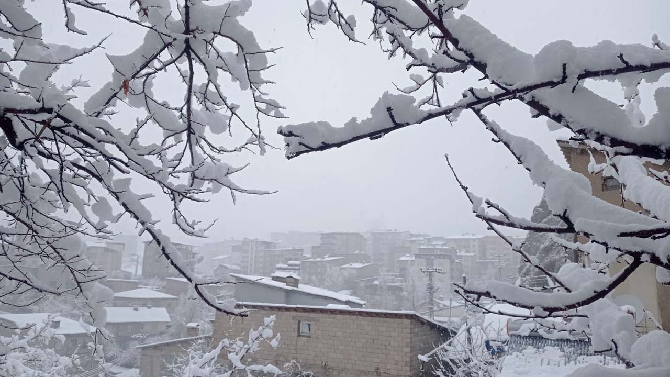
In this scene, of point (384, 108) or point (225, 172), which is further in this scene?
point (225, 172)

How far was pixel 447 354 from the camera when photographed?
1163cm

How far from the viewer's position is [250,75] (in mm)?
2420

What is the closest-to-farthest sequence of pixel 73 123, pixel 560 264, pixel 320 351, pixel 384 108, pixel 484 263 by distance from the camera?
pixel 384 108 < pixel 73 123 < pixel 320 351 < pixel 560 264 < pixel 484 263

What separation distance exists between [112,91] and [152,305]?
39.0m

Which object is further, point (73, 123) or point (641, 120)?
point (641, 120)

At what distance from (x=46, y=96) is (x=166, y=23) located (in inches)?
28.9

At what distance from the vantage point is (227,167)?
2570 mm

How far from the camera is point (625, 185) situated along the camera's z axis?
1.83 metres

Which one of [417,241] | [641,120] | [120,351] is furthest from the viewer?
[417,241]

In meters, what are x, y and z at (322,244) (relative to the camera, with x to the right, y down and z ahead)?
(-1.91, 8.30, 58.41)

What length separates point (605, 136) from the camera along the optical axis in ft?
3.49

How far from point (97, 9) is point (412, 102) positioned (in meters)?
1.63

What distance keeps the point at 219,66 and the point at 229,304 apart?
1534 mm

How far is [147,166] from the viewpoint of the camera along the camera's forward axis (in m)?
2.16

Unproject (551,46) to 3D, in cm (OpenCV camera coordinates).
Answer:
(59, -39, 107)

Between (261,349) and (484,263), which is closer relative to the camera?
(261,349)

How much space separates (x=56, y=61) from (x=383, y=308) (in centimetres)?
3805

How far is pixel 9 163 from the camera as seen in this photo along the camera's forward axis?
8.21ft

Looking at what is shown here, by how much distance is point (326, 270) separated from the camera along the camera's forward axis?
45.4 metres

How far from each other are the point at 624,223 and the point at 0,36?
2738mm

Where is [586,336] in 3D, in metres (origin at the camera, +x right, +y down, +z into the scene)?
(1.48, 0.87, 2.30)

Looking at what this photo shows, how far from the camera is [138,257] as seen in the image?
61938mm
